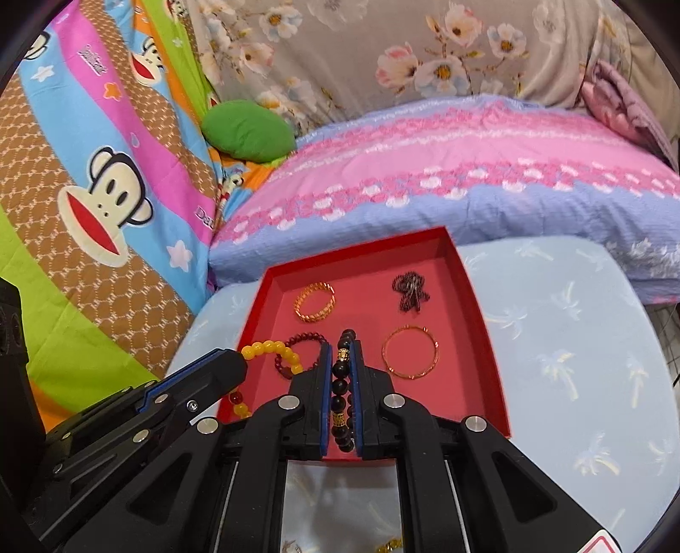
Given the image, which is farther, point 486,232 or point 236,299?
point 236,299

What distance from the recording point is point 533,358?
185mm

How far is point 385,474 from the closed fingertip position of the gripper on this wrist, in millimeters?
124

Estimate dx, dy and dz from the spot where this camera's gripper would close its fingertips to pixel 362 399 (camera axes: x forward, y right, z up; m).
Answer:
(-0.047, 0.006, -0.001)

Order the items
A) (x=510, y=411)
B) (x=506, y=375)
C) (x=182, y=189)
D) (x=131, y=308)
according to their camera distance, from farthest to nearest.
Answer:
(x=182, y=189)
(x=131, y=308)
(x=506, y=375)
(x=510, y=411)

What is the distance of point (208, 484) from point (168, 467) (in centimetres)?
1.2

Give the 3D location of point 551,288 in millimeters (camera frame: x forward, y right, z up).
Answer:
(222, 231, -2)

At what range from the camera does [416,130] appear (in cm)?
64.7

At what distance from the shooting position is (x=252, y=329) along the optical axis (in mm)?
291

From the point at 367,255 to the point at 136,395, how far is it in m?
0.281

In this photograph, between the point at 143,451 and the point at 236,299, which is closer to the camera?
the point at 143,451

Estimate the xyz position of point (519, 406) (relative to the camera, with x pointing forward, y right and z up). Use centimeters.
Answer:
(16.4, 14.6, -9.9)

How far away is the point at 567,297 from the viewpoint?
0.205 meters

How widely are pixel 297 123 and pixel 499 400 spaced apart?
44.43 inches

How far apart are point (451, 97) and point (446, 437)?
1.123m

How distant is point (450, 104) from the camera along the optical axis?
0.721 metres

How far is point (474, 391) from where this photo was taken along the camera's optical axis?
19.1 centimetres

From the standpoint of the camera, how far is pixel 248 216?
1.808 ft

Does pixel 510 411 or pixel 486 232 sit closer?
pixel 510 411

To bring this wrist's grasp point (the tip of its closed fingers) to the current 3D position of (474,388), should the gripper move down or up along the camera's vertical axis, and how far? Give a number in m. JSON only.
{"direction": "down", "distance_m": 0.051}

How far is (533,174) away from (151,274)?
667 mm

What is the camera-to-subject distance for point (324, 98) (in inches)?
34.21

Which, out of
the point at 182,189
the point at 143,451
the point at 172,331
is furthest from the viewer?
the point at 182,189

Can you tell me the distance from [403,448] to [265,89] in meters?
1.147

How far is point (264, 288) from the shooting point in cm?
33.2

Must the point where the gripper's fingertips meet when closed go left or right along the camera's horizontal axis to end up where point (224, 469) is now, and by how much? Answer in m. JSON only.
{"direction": "left", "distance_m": 0.036}

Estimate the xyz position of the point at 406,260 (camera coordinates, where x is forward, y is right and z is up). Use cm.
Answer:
(32.1, 8.1, 3.2)
